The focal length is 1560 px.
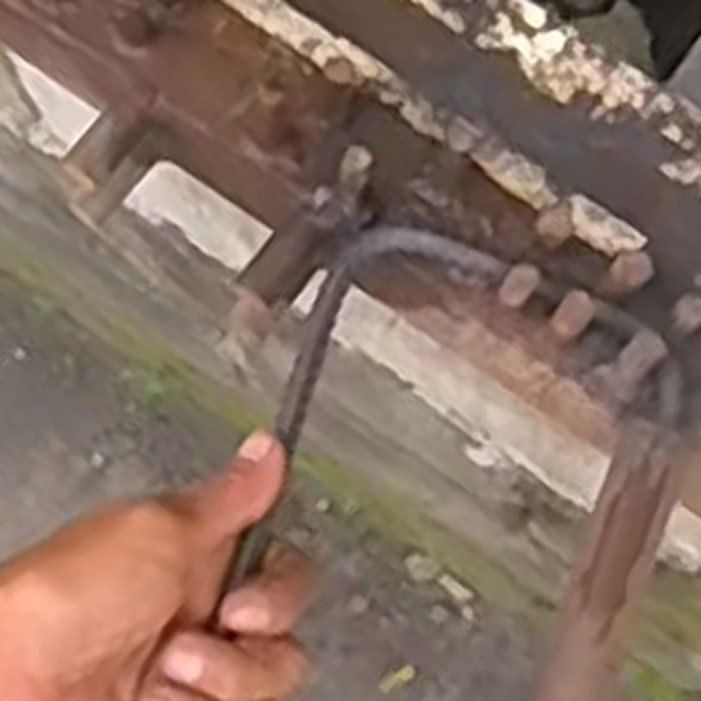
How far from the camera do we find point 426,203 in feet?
1.90

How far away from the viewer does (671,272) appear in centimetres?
58.3

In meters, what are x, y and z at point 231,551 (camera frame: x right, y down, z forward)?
(-0.040, 0.067, 0.525)

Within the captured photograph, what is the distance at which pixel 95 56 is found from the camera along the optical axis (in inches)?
23.12

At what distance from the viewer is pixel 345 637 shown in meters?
1.37

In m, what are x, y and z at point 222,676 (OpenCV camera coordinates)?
(-0.042, 0.106, 0.510)

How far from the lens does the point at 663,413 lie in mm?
549

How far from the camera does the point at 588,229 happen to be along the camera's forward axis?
58.3cm

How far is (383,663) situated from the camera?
1.36 metres

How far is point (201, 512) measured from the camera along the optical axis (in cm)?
50.5

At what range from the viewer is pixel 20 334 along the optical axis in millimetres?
1458

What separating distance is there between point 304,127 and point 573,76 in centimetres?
11.1

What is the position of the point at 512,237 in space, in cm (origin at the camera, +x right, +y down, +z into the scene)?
(6.0, -4.2, 57.4)

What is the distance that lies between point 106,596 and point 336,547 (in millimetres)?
924
